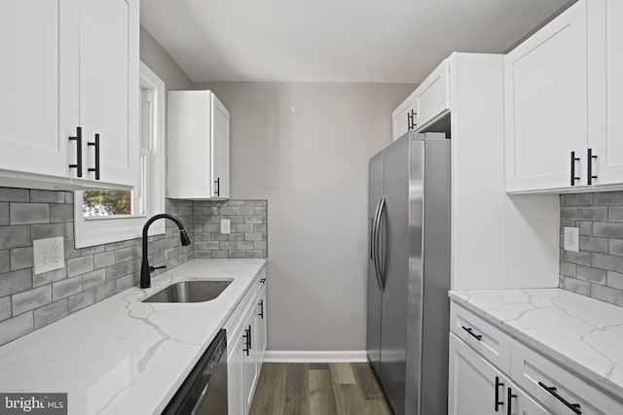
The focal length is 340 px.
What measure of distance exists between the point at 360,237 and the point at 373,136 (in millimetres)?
927

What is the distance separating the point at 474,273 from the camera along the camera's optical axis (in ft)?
5.99

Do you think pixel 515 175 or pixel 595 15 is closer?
pixel 595 15

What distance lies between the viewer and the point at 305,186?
3.05 meters

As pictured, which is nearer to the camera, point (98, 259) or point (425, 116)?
point (98, 259)

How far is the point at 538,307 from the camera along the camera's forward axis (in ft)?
5.09

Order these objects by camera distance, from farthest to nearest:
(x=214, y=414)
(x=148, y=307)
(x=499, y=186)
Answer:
(x=499, y=186)
(x=148, y=307)
(x=214, y=414)

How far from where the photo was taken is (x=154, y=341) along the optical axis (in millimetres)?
1120

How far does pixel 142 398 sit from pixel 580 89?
1852 mm

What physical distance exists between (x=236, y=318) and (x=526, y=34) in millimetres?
2532

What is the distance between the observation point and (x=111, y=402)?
771 mm

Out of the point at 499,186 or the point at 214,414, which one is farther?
the point at 499,186

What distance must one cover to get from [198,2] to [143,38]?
493 millimetres

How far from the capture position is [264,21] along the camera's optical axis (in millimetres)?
2047

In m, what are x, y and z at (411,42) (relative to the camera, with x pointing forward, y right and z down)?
(2.31, 0.69, -1.14)

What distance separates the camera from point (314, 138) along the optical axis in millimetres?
3053

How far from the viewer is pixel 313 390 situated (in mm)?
2564

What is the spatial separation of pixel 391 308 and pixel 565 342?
114 centimetres

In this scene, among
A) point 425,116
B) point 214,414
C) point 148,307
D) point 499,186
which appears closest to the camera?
point 214,414

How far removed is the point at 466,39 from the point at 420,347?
2015 mm

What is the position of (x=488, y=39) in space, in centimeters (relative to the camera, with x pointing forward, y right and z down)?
(228, 120, -114)

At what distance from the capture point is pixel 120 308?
1.50 m

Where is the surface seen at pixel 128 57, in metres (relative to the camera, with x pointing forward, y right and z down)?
(1.27, -0.69, -0.57)
